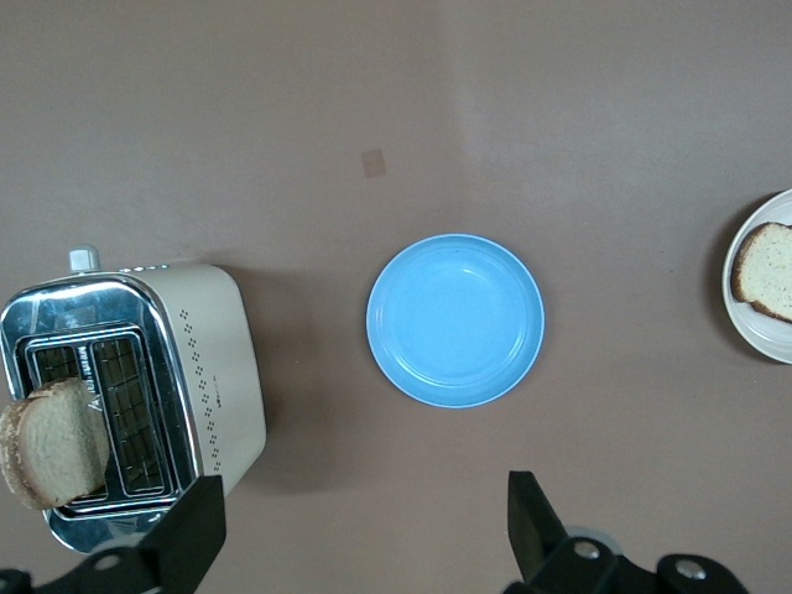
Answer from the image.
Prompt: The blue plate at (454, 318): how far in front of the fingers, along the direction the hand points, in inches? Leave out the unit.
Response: 15.5

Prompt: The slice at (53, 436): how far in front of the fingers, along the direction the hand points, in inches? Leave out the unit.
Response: 8.7

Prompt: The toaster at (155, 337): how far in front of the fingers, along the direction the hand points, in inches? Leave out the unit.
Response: 9.2

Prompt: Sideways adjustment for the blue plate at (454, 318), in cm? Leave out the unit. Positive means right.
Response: 7.3

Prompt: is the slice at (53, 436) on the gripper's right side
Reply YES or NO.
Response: NO

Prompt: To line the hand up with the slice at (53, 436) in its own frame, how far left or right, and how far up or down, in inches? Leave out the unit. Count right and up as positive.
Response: [-10.9, -2.7]

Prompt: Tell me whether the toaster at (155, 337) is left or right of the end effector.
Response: left

